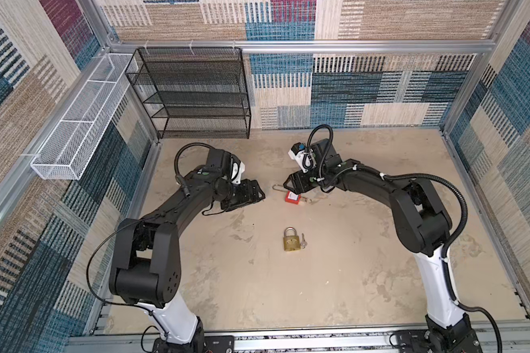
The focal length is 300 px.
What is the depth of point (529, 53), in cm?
84.7
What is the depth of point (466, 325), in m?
0.660
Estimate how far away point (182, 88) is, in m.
1.115
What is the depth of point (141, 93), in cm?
111.7
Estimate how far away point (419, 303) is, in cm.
81.6
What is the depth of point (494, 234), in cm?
99.6
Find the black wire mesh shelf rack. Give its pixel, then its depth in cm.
(187, 92), 112.7 cm
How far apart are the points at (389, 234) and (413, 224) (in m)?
0.389
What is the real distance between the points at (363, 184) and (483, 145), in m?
0.622
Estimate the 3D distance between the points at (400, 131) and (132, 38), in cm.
103.5
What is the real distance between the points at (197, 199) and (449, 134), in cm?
109.6
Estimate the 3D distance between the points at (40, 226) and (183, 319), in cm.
40.0
